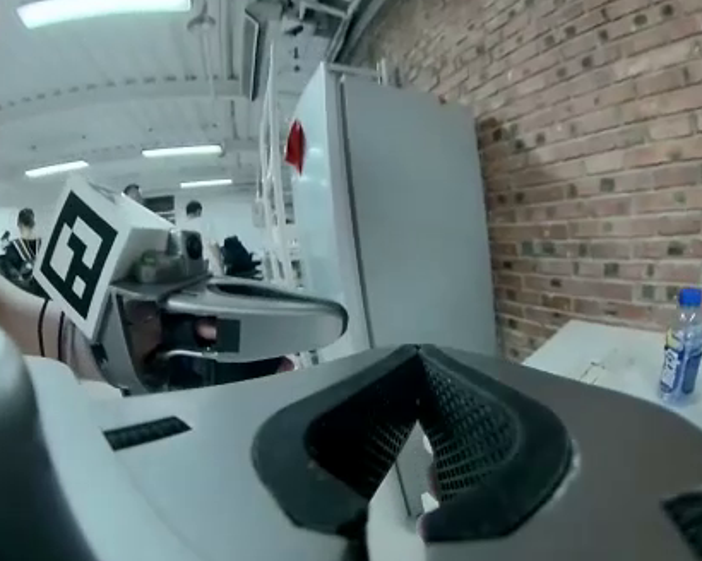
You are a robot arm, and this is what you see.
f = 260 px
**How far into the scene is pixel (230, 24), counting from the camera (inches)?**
59 inches

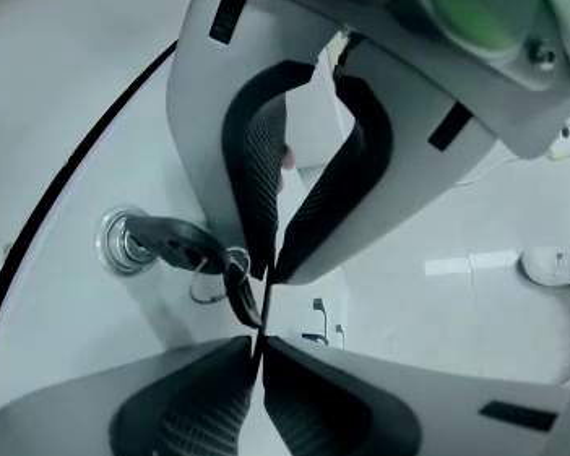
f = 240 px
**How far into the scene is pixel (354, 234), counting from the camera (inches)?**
4 inches

